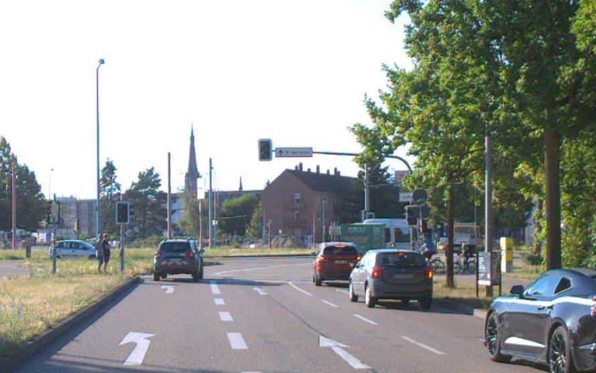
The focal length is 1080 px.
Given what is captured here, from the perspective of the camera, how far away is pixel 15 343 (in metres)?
13.8

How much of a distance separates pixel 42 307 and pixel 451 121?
11.6 meters

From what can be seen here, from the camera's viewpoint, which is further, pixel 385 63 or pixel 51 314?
pixel 385 63

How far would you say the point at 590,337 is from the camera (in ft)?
40.5

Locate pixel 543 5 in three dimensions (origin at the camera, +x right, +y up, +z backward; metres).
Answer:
(5.08, 3.59, -23.40)

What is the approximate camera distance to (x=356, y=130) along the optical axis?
37117mm

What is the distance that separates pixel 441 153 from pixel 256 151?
18.7 m

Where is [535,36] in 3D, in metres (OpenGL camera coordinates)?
(4.93, 2.97, -23.35)

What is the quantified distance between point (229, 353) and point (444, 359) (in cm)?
305

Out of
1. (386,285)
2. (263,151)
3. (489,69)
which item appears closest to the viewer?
(489,69)

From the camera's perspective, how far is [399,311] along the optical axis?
25904mm

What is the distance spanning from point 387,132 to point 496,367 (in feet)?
65.8

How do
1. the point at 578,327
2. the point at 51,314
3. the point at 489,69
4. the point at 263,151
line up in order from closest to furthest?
the point at 578,327, the point at 51,314, the point at 489,69, the point at 263,151

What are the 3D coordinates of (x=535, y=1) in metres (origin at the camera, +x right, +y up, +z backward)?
(4.90, 3.66, -23.30)

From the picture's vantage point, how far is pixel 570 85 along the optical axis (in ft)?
81.0

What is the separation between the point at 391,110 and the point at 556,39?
10.4 meters

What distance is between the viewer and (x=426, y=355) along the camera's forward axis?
15.8 m

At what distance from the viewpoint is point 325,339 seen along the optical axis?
17968 mm

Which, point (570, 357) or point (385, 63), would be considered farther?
point (385, 63)

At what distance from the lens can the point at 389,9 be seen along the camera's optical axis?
84.7 ft

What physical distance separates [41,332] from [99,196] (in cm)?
3717

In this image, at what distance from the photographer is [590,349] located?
12.2 meters
